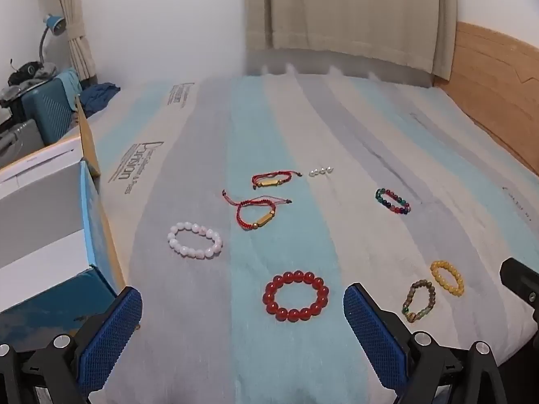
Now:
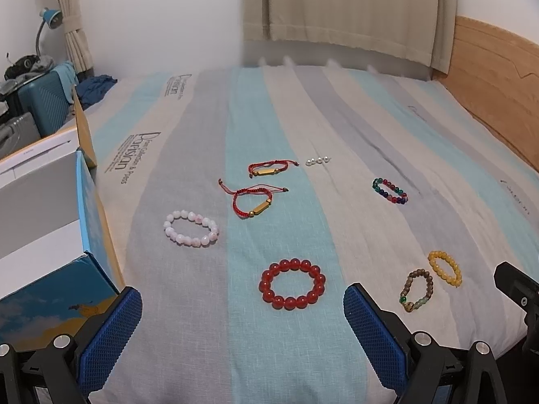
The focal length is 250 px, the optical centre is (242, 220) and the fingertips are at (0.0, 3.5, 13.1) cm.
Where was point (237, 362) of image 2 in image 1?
[240, 373]
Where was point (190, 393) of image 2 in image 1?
[193, 403]
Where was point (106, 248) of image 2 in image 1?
[111, 261]
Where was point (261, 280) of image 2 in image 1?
[265, 292]
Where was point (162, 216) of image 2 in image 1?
[165, 228]
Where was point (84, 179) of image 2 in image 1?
[88, 190]
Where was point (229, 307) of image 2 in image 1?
[233, 319]
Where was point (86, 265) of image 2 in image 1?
[91, 279]
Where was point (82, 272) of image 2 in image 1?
[88, 285]
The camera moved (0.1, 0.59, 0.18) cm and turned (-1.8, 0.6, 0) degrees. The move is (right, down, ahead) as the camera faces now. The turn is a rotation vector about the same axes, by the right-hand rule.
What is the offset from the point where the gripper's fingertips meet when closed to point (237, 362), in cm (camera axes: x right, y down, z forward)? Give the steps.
In image 1: (240, 373)
Lens distortion: too large to triangulate
Depth by eye ≈ 22.2 cm
Right of the camera ≈ -0.6 cm
Down from the camera ≈ 14.2 cm
From the fingertips = (right, down, depth) - fingertips = (-0.6, 14.2, 22.2) - (0.0, 3.5, 13.1) = (-0.6, 10.7, 9.1) cm
If I closed now, would that point be between the fingertips? no
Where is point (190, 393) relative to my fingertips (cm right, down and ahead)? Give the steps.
In image 1: (193, 403)
Lens distortion: too large to triangulate
Depth by eye ≈ 19.8 cm
Right of the camera ≈ -5.1 cm
Down from the camera ≈ 17.0 cm
From the fingertips = (right, down, depth) - fingertips = (-5.1, 17.0, 19.8) - (0.0, 3.5, 13.1) = (-5.1, 13.5, 6.7) cm
If I closed now, would that point be between the fingertips? no
